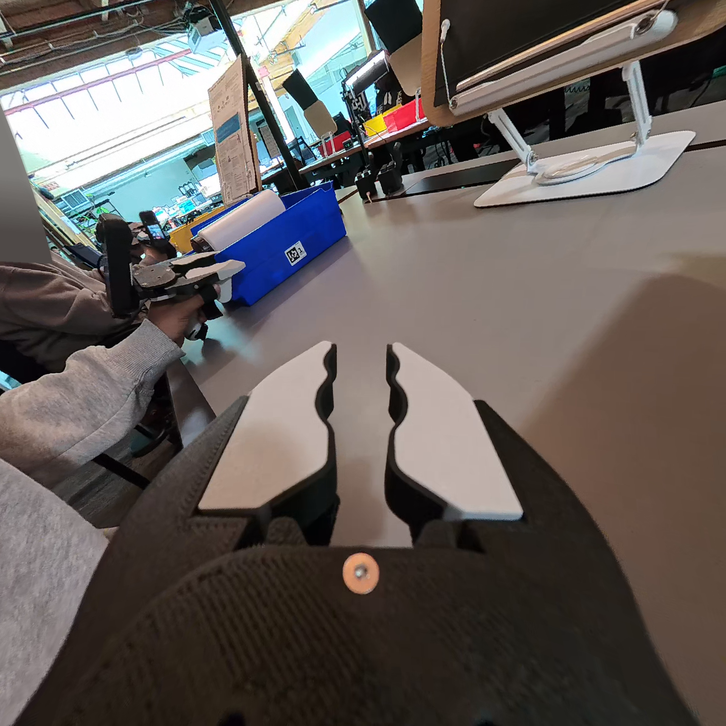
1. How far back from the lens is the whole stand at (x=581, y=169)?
40.9 cm.
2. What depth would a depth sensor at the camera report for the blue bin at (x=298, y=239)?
56.7 cm.
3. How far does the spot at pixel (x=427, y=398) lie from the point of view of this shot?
9.6 cm.
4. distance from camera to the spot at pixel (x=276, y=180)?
393.1 cm.
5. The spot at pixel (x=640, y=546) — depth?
13.0 cm.
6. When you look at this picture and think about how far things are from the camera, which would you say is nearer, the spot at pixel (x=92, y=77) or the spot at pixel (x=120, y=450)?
The spot at pixel (x=120, y=450).
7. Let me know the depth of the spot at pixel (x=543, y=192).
41.8 cm.
